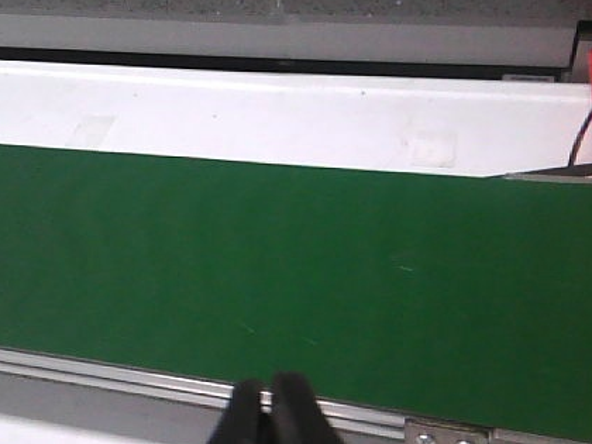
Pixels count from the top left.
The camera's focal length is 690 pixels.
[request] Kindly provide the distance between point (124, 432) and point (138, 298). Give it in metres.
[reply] 0.083 m
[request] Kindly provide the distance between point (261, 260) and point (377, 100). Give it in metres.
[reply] 0.245 m
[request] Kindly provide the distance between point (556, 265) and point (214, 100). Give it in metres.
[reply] 0.336 m
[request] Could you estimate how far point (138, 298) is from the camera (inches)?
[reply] 13.7 in
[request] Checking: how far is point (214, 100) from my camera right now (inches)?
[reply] 22.9 in
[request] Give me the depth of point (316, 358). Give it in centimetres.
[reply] 31.2 cm
